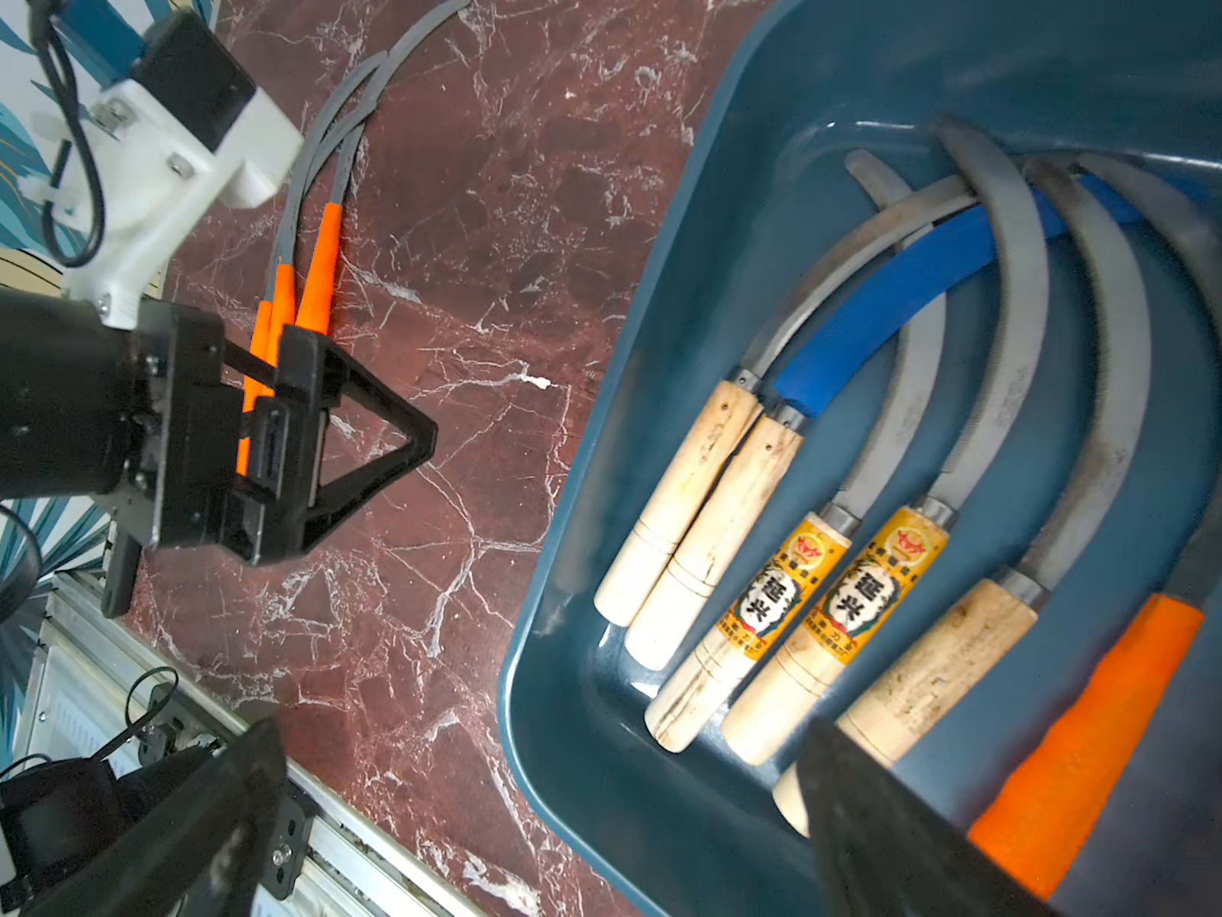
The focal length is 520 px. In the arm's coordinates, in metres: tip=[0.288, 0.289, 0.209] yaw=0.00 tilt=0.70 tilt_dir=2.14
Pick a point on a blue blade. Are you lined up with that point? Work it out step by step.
Blue blade: at (955, 253)
Where the gripper would land if lowered straight down: (685, 604)
Gap right in the picture ≈ 0.115 m
Gap up in the picture ≈ 0.146 m
Picture right, in the arm's axes = (cos(yaw), sin(yaw)) = (cos(0.00), sin(0.00)) = (1.000, 0.000)
Picture up, in the arm's axes = (-sin(yaw), cos(yaw)) = (0.000, 1.000)
Move = gap right × picture right + gap up × picture up = 0.115 × (1.000, 0.000) + 0.146 × (0.000, 1.000) = (0.115, 0.146) m
New position = tip + move = (0.288, 0.289) + (0.115, 0.146) = (0.403, 0.435) m
Distance to move = √(0.115² + 0.146²) = 0.186 m
Lined up (within 0.02 m)? 0.186 ≥ 0.02, so no
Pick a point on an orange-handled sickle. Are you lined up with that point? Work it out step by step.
Orange-handled sickle: at (1036, 826)
Where the gripper would land if lowered straight down: (685, 604)
Gap right in the picture ≈ 0.128 m
Gap up in the picture ≈ -0.069 m
Picture right, in the arm's axes = (cos(yaw), sin(yaw)) = (cos(0.00), sin(0.00)) = (1.000, 0.000)
Picture up, in the arm's axes = (-sin(yaw), cos(yaw)) = (0.000, 1.000)
Move = gap right × picture right + gap up × picture up = 0.128 × (1.000, 0.000) + (-0.069) × (0.000, 1.000) = (0.128, -0.069) m
New position = tip + move = (0.288, 0.289) + (0.128, -0.069) = (0.416, 0.220) m
Distance to move = √(0.128² + (-0.069)²) = 0.145 m
Lined up (within 0.02 m)? 0.145 ≥ 0.02, so no
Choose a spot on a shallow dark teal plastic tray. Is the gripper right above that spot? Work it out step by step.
Shallow dark teal plastic tray: at (822, 84)
Where the gripper would land if lowered straight down: (685, 604)
Gap right in the picture ≈ 0.067 m
Gap up in the picture ≈ 0.219 m
Picture right, in the arm's axes = (cos(yaw), sin(yaw)) = (cos(0.00), sin(0.00)) = (1.000, 0.000)
Picture up, in the arm's axes = (-sin(yaw), cos(yaw)) = (0.000, 1.000)
Move = gap right × picture right + gap up × picture up = 0.067 × (1.000, 0.000) + 0.219 × (0.000, 1.000) = (0.067, 0.219) m
New position = tip + move = (0.288, 0.289) + (0.067, 0.219) = (0.355, 0.508) m
Distance to move = √(0.067² + 0.219²) = 0.229 m
Lined up (within 0.02 m)? 0.229 ≥ 0.02, so no
